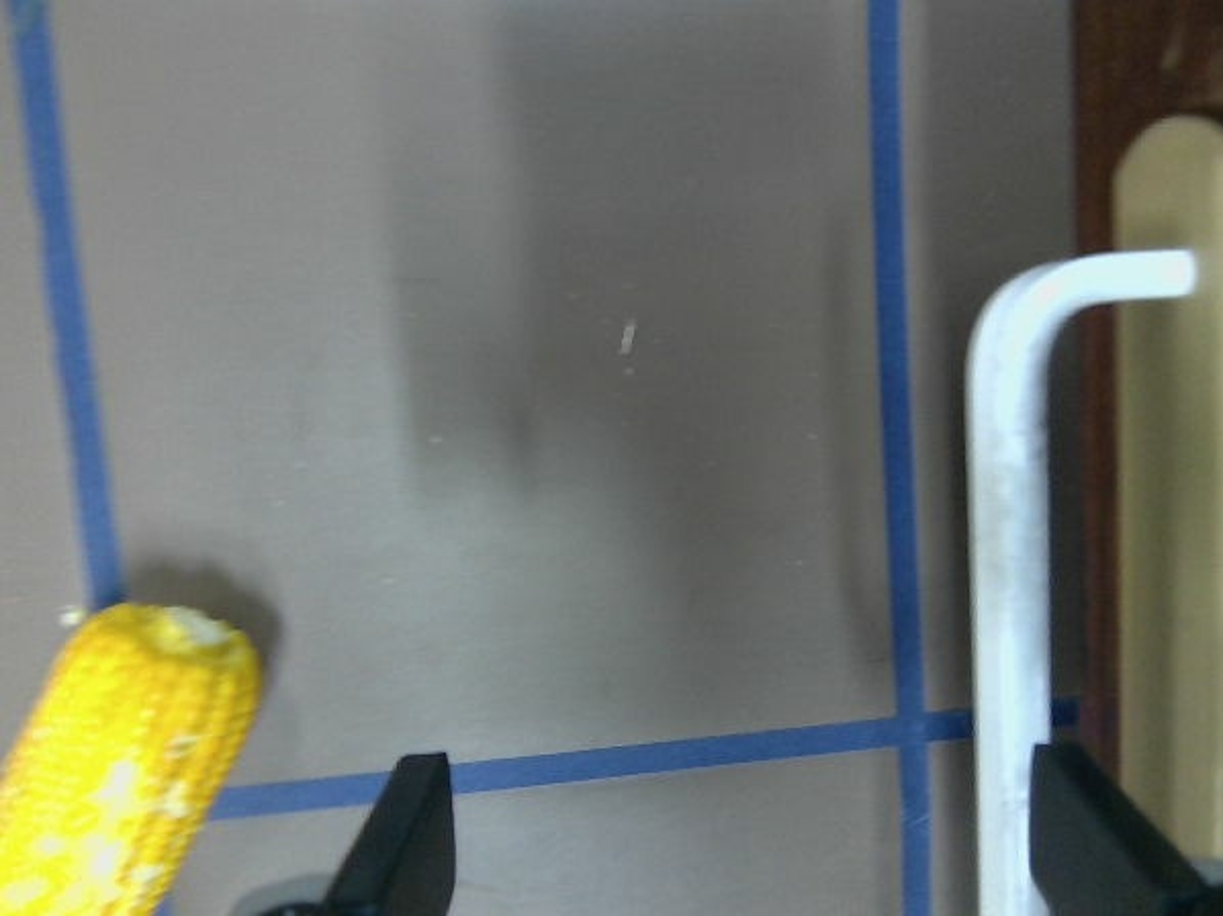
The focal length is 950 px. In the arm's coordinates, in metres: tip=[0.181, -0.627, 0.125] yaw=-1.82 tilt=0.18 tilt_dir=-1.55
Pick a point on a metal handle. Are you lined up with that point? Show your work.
Metal handle: at (1015, 548)
Spot straight below the gripper: (628, 586)
Error right in the image ~ 0.067 m
Error up in the image ~ 0.028 m
Image right, in the arm's axes = (cos(yaw), sin(yaw)) = (cos(-1.82), sin(-1.82)) = (-0.247, -0.969)
Image up, in the arm's axes = (-sin(yaw), cos(yaw)) = (0.969, -0.247)
Move = error right * image right + error up * image up = 0.067 * (-0.247, -0.969) + 0.028 * (0.969, -0.247) = (0.011, -0.072) m
Target = tip + move = (0.181, -0.627) + (0.011, -0.072) = (0.192, -0.699) m
Distance to move = sqrt(0.011**2 + (-0.072)**2) = 0.073 m
Lined up (within 0.02 m)? 0.073 >= 0.02, so no
